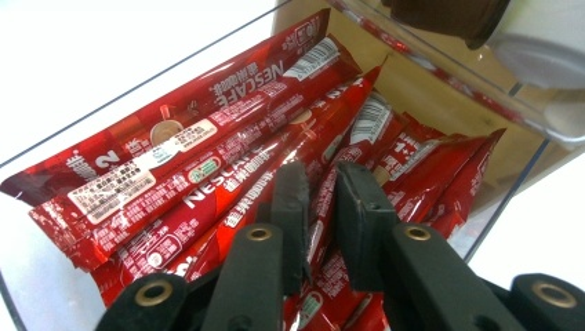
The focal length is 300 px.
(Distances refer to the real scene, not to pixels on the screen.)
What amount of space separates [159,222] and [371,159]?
0.089 m

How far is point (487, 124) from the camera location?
0.409ft

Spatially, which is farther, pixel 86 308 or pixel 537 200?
pixel 537 200

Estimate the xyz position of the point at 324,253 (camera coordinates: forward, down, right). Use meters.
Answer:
(0.084, 0.025, 0.009)

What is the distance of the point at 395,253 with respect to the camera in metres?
0.065

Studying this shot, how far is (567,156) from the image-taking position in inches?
3.36

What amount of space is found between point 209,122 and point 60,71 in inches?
5.90

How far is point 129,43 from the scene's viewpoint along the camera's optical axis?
8.84 inches

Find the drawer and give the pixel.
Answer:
[171,71]

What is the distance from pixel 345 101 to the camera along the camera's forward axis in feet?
0.434

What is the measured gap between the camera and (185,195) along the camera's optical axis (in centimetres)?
11.3

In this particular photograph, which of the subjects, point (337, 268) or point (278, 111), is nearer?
point (337, 268)

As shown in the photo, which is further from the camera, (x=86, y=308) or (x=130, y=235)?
(x=86, y=308)

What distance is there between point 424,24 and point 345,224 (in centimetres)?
6.7

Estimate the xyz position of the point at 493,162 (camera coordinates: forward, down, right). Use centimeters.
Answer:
(12.4, -0.1, 8.3)

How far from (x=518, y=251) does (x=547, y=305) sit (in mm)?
171

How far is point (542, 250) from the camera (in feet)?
0.626

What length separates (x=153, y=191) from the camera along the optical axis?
10.7 centimetres
